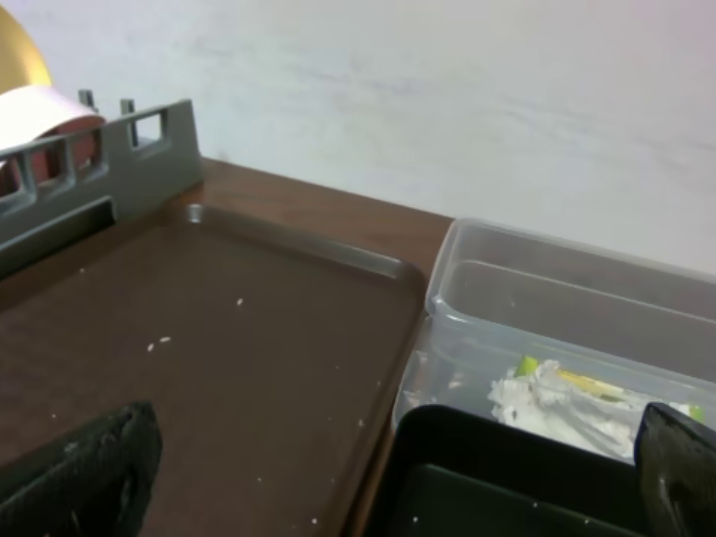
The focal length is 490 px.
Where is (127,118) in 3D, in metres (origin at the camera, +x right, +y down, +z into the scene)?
(-0.215, -0.141, 0.466)

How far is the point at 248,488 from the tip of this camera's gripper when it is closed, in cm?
19.6

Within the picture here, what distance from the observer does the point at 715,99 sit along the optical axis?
47.0 centimetres

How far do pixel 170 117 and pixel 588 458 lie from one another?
50.2 cm

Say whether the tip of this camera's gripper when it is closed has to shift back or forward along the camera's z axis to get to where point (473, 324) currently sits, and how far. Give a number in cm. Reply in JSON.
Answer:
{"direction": "forward", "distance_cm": 17.1}

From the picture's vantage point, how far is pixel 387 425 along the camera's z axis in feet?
1.00

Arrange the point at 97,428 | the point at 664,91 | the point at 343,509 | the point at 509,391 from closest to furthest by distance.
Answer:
the point at 97,428 < the point at 343,509 < the point at 509,391 < the point at 664,91

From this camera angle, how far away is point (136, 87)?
0.66m

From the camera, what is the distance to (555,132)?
1.739 feet

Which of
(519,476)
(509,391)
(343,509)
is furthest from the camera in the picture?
(509,391)

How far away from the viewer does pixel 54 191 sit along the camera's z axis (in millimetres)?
410

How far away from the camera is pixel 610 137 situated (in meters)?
0.52

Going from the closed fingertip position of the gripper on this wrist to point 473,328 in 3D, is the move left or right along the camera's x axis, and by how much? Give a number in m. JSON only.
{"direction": "right", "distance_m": 0.059}

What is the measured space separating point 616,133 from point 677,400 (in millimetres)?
341

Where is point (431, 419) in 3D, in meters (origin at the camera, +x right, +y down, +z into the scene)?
(0.043, 0.086, 0.274)

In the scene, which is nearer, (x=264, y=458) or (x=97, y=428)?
(x=97, y=428)

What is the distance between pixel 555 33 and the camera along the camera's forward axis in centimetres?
48.9

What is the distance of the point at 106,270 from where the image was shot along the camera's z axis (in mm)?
417

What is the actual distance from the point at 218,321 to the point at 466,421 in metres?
0.20

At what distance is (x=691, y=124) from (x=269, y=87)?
0.48 metres

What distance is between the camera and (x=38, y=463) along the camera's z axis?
7.7cm

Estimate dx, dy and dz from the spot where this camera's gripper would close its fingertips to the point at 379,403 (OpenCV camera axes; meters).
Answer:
(0.009, 0.055, 0.225)

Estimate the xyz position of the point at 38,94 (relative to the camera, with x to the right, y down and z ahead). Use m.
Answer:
(-0.256, -0.140, 0.404)

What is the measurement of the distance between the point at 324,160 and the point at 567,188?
302mm

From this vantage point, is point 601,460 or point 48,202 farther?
point 48,202

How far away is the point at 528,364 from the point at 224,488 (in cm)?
20.6
